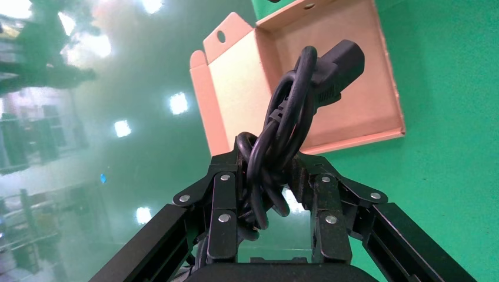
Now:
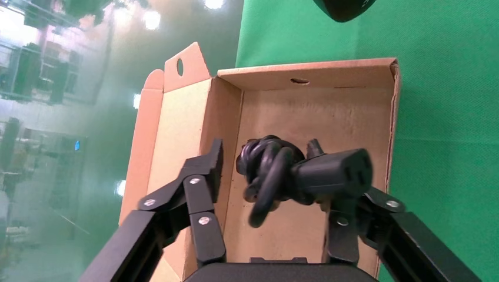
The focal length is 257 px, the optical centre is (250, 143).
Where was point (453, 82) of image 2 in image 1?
out of view
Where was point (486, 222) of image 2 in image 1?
[435, 24]
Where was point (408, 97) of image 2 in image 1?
out of view
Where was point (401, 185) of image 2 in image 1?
[388, 30]
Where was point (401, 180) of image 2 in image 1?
[386, 27]
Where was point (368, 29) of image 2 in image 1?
out of view
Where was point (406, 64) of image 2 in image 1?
out of view
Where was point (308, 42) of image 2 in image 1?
out of view
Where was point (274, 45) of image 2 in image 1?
out of view
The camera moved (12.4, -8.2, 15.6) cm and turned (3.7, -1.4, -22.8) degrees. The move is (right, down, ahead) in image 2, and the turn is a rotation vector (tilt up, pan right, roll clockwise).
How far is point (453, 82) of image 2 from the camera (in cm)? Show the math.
Match in image 1: out of view, so can't triangulate
Depth ≈ 19.9 cm
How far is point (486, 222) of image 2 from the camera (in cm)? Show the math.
Match in image 1: (435, 24)
Lens distortion: small
Without the rotation = (435, 24) rotated by (-3.7, 1.4, 22.8) degrees = (470, 122)
Parallax in y = 122 - 222 = -100 px
Pixels from centre = 122 - 143 = -21 px
Depth = (focal length · move down - pixels from centre · move ahead) / parallax = (257 · (-8.2) - (-21) · 15.6) / (-100) = (-2107.4 - (-327.6)) / (-100) = -1779.8 / (-100) = 17.8 cm
